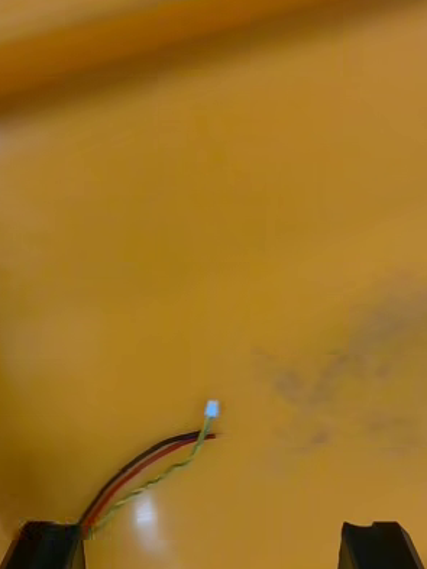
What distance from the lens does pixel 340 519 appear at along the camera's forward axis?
239mm

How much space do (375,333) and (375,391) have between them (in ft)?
0.08

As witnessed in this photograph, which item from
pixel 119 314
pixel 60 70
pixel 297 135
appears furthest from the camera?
pixel 119 314

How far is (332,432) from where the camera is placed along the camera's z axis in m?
0.23

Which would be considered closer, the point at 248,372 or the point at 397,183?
the point at 397,183

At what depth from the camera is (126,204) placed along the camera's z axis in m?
0.20

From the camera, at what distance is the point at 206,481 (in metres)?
0.23

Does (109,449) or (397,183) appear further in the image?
(109,449)

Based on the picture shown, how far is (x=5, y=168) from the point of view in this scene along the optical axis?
0.635 ft

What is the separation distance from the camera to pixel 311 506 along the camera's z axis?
0.24 meters

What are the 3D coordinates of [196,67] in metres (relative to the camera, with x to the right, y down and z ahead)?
(-0.006, -0.071, 0.183)

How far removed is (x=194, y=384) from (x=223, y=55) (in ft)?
0.39

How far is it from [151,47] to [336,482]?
0.586 ft

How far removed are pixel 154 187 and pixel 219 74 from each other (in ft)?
0.14

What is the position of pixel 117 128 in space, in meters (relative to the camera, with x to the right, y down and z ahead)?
(-0.032, -0.052, 0.189)

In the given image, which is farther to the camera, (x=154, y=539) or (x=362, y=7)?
(x=154, y=539)

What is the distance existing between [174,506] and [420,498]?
10.1 cm

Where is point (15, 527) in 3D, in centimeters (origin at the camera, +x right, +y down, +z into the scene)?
(-8.3, 10.2, 24.2)

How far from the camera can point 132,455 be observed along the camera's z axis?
23.0 centimetres

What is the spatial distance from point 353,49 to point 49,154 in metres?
0.11

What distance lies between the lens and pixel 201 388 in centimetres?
22.0

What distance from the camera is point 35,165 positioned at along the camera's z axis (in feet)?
0.63

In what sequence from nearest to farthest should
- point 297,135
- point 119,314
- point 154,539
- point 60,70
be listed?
point 60,70
point 297,135
point 119,314
point 154,539
